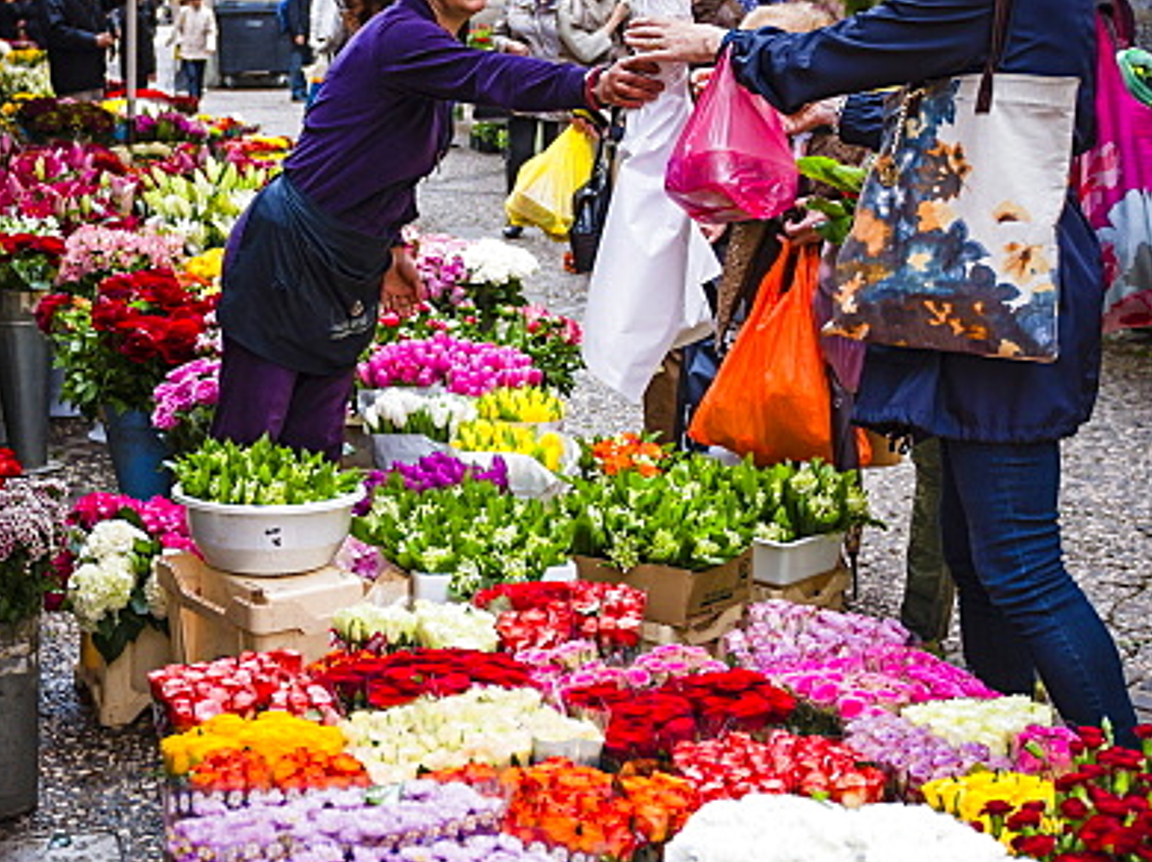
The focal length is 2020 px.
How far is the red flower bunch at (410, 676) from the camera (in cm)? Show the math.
Opposite edges: (318, 682), (528, 665)
Physical size ≈ 39.0 cm
Apparent size = √((528 - 318)² + (682 - 665)²) = 211 px
Distance from the camera = focal length · physical size / apparent size = 2020 · 39.0 / 211 = 373.4 cm
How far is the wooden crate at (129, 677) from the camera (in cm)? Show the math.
Opposite edges: (139, 631), (138, 720)
Physical size ≈ 22.0 cm
Apparent size = √((139 - 138)² + (720 - 631)²) = 89 px
Distance from the camera = focal length · physical size / apparent size = 2020 · 22.0 / 89 = 499.3 cm
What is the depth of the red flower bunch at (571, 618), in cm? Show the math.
Opposite edges: (477, 604), (644, 597)
Physical size ≈ 35.6 cm
Apparent size = √((644 - 477)² + (604 - 597)²) = 167 px
Distance from the camera = focal length · physical size / apparent size = 2020 · 35.6 / 167 = 430.6 cm
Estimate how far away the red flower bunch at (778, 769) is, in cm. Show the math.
Opposite edges: (671, 766), (883, 771)
Physical size ≈ 34.6 cm
Apparent size = √((883 - 671)² + (771 - 766)²) = 212 px
Distance from the camera = focal length · physical size / apparent size = 2020 · 34.6 / 212 = 329.7 cm
